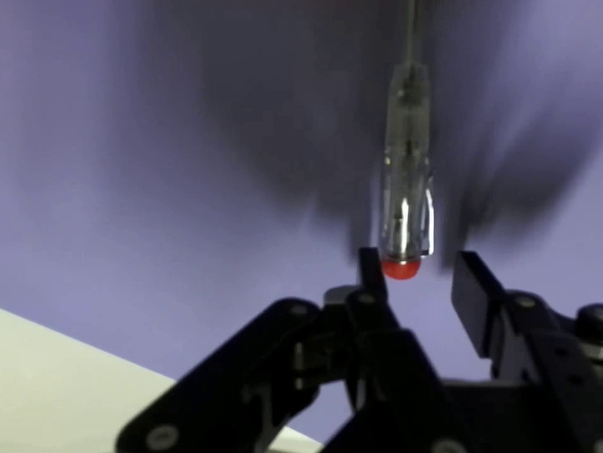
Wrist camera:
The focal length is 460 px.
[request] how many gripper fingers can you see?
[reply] there are two gripper fingers in view.
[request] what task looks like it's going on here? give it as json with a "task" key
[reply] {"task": "lining up the gripper to pick up the screwdriver-like tool"}
[request] Say the depth of the blue mat seen at column 226, row 264. Measure in centimeters. Roughly is fine.
[reply] Around 19 centimetres.
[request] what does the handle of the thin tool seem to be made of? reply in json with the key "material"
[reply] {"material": "clear plastic"}
